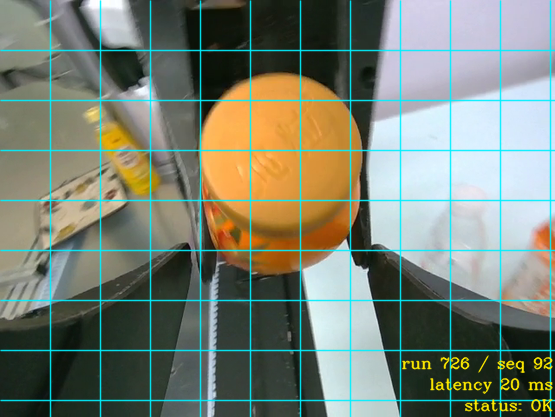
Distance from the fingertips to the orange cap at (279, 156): 7.6 cm.
